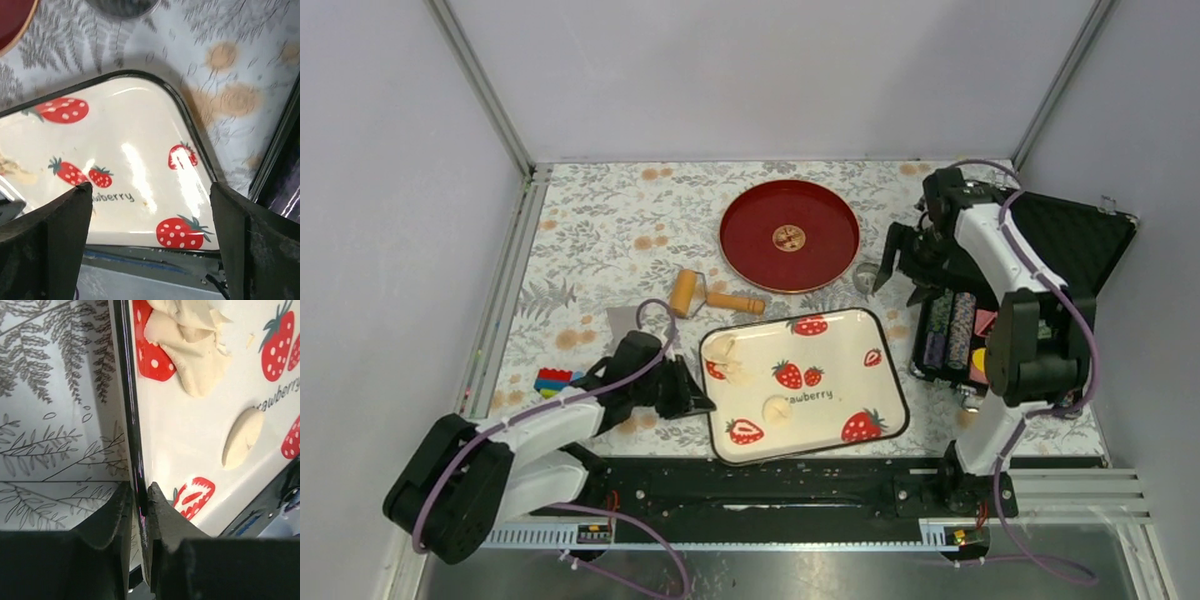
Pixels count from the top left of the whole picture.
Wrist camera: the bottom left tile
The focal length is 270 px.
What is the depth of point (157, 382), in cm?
13.0
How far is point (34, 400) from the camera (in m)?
0.095
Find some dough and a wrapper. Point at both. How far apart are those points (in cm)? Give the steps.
Dough: at (192, 347), depth ~ 13.0 cm
Wrapper: at (242, 436), depth ~ 21.1 cm
Gap in the image plane ~ 6.7 cm
Depth gap = 21.1 - 13.0 = 8.1 cm
Total distance = sqrt(gap in the image plane**2 + depth gap**2) = sqrt(6.7**2 + 8.1**2) = 10.5 cm
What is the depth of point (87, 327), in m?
0.097
